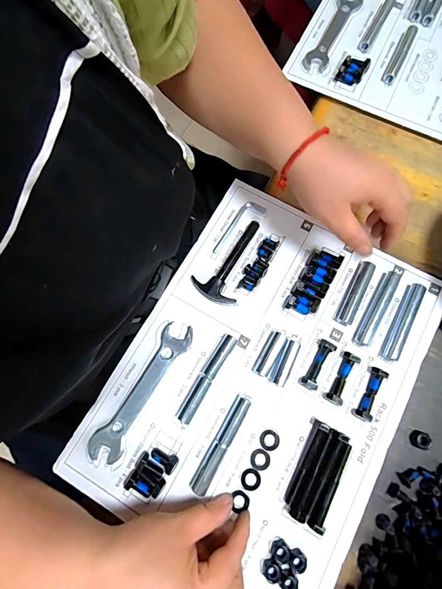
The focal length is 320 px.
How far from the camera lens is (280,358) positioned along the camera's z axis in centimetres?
34.0

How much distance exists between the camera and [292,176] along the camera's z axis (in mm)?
284

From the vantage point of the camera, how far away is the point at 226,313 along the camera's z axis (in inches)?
13.90

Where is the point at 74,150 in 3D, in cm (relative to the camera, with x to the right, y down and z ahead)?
(-7.4, -7.4, 15.7)

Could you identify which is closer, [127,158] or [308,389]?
[127,158]

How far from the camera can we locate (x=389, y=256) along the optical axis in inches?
13.94

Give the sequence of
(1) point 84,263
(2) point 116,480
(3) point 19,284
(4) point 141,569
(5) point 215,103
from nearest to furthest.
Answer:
(3) point 19,284 < (1) point 84,263 < (4) point 141,569 < (5) point 215,103 < (2) point 116,480

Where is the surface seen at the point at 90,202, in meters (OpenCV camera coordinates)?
(-0.073, -0.053, 0.176)

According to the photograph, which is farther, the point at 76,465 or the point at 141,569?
the point at 76,465

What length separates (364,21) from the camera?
1.418ft

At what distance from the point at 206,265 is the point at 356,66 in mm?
337

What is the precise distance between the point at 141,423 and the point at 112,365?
70 mm

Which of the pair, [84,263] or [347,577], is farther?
[347,577]

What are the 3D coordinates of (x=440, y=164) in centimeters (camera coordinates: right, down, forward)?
(28.0, -16.8, 38.3)

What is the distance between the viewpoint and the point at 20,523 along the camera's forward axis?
0.868 feet

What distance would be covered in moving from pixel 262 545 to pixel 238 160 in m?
0.455

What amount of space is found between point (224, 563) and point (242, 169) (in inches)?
17.75

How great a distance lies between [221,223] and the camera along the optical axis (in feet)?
1.228

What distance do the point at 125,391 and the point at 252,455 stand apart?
0.145 m

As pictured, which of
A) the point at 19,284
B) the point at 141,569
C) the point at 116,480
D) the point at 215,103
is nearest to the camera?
the point at 19,284

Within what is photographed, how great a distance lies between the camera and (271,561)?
0.993 ft

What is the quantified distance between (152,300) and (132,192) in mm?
171

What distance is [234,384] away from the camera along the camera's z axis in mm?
337
